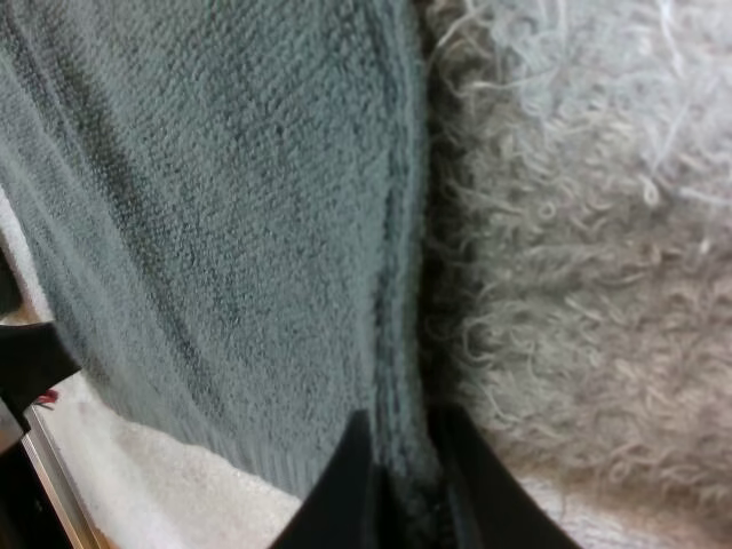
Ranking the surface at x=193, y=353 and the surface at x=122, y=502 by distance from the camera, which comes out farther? The surface at x=122, y=502
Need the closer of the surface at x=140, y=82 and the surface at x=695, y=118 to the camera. The surface at x=695, y=118
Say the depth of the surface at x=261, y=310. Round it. Around 0.18 m
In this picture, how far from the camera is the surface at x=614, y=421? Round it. Around 0.11 m
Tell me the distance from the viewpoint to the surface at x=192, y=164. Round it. Around 0.17 m
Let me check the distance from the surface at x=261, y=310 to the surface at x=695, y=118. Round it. Around 0.12 m
